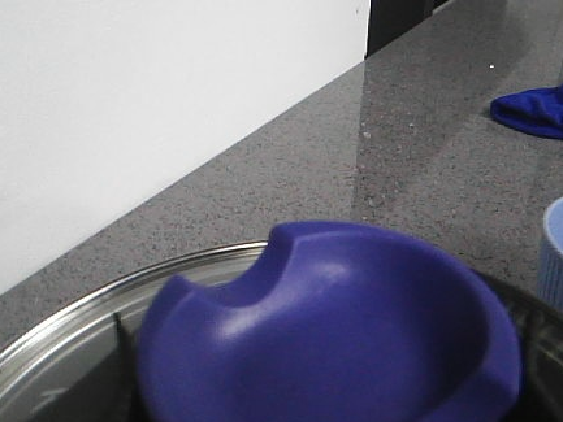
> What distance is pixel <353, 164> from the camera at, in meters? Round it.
0.55 meters
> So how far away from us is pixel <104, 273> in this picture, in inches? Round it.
16 inches
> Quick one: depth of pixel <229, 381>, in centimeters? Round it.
9 centimeters
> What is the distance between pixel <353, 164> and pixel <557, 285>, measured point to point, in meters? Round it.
0.28 meters
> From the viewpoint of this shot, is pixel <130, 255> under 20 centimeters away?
no
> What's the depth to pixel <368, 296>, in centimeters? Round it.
10 centimeters
